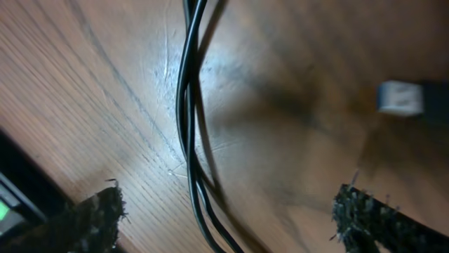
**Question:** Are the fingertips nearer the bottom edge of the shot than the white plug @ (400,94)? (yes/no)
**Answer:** yes

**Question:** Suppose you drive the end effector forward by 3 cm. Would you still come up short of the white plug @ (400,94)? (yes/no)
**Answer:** no

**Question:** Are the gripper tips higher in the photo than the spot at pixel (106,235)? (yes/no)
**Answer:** yes

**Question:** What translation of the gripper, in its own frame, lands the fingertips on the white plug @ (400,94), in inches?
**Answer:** right 2.9 in / up 1.7 in / forward 0.7 in

